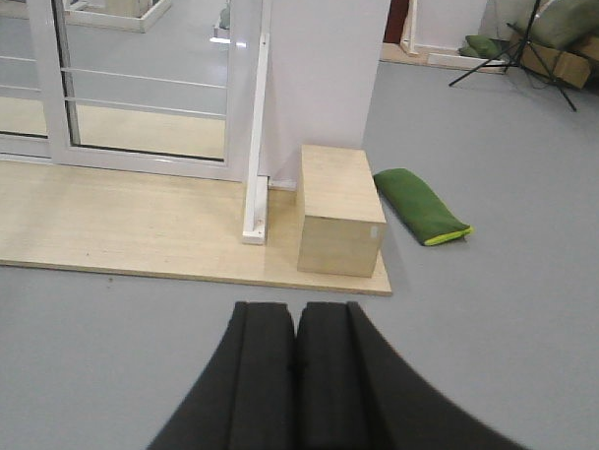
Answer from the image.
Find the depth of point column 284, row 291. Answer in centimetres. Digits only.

145.5

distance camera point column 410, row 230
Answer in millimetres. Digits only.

1826

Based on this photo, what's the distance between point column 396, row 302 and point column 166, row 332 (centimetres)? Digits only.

67.4

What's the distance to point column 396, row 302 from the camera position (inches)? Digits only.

58.7

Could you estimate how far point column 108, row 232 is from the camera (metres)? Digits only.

1.558

